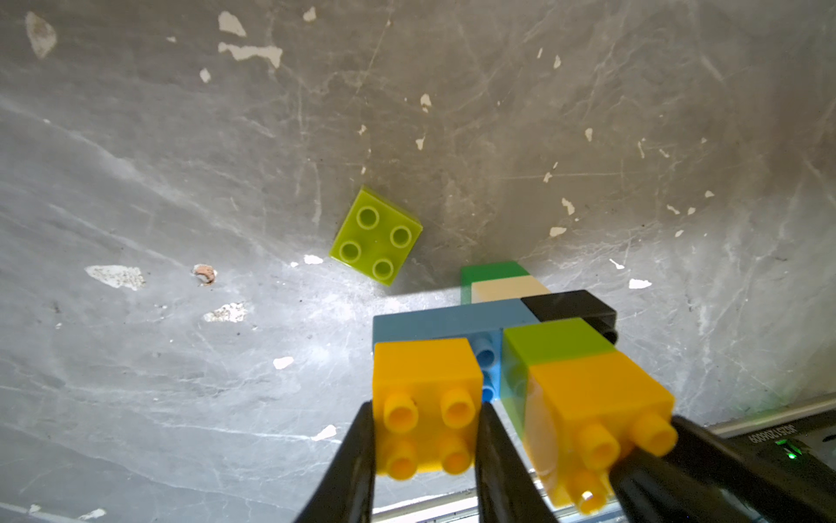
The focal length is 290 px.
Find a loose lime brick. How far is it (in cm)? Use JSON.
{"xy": [375, 236], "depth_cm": 12.9}
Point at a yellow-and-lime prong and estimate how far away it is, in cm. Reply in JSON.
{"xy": [588, 385], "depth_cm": 8.1}
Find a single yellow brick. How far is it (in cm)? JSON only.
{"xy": [425, 362], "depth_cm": 8.9}
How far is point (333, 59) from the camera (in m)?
0.12
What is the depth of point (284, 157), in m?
0.13
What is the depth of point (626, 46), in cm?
14.0
